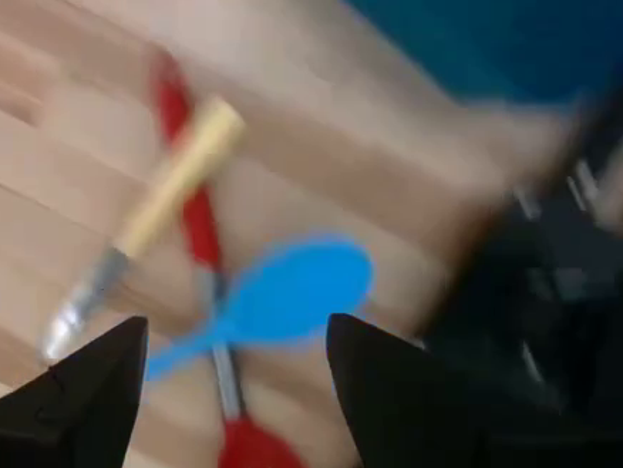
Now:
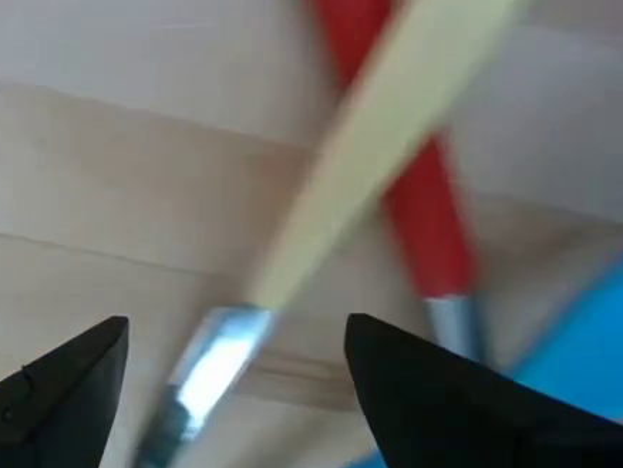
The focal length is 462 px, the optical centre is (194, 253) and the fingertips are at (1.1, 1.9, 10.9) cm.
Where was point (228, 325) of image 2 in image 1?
[108, 262]
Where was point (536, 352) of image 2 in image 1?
[236, 290]
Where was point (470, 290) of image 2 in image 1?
[217, 265]
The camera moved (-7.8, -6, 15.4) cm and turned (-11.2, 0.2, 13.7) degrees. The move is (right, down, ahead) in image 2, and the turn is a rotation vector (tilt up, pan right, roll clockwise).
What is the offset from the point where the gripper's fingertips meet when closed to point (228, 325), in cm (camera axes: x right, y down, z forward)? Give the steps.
In image 1: (108, 262)
Lens distortion: small
With the camera's turn undone = (108, 262) rotated by (11.2, -0.2, -13.7) degrees = (99, 192)
Shift in y = 192 - 325 = -133 px
Pixels from centre = 192 - 253 = -61 px
Depth = (focal length * move down - pixels from centre * move ahead) / shift = (462 * (-6) - (-61) * 15.4) / (-133) = (-2772 - (-939.4)) / (-133) = -1832.6 / (-133) = 13.8 cm
Right of the camera = (x - centre x) * depth / focal length = (228 - 194) * 13.8 / 462 = 1.0 cm
Down from the camera = (y - centre y) * depth / focal length = (325 - 253) * 13.8 / 462 = 2.2 cm
From the fingertips = (right, down, depth) - fingertips = (1.0, 2.2, 13.8) - (1.1, 1.9, 10.9) = (-0.1, 0.3, 2.9) cm
Would the fingertips close on that exact spot? no
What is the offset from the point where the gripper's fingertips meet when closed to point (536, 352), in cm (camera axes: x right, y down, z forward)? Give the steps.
In image 1: (236, 290)
Lens distortion: small
With the camera's turn undone = (236, 290) rotated by (11.2, -0.2, -13.7) degrees = (231, 189)
Shift in x = 231 - 536 = -305 px
Pixels from centre = 231 - 194 = 37 px
Depth = (focal length * move right - pixels from centre * move ahead) / shift = (462 * (-7.8) - 37 * 15.4) / (-305) = (-3603.6 - 569.8) / (-305) = -4173.4 / (-305) = 13.7 cm
Right of the camera ~ 10.3 cm
Down from the camera ~ 3.0 cm
From the fingertips = (right, down, depth) - fingertips = (10.3, 3.0, 13.7) - (1.1, 1.9, 10.9) = (9.2, 1.1, 2.8) cm
Would the fingertips close on that exact spot? no
